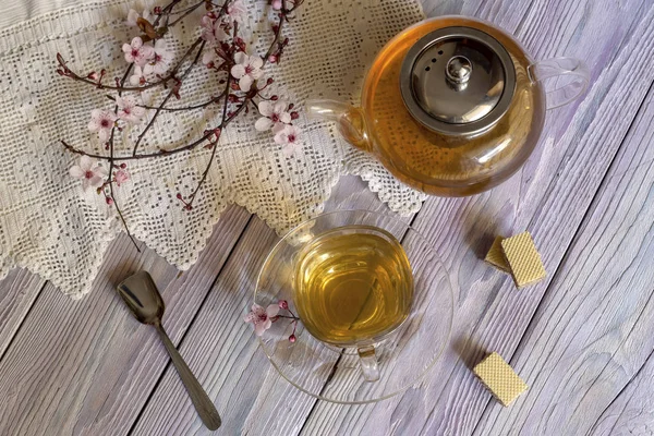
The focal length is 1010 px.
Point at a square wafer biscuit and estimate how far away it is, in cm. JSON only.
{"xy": [523, 259], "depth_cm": 77.2}
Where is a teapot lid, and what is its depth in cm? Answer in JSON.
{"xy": [458, 81], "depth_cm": 66.2}
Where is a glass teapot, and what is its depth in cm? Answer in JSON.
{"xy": [455, 106], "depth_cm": 66.5}
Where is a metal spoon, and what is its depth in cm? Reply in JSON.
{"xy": [153, 316], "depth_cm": 78.0}
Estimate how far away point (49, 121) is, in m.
0.783
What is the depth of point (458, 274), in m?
0.791
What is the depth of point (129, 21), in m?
0.770
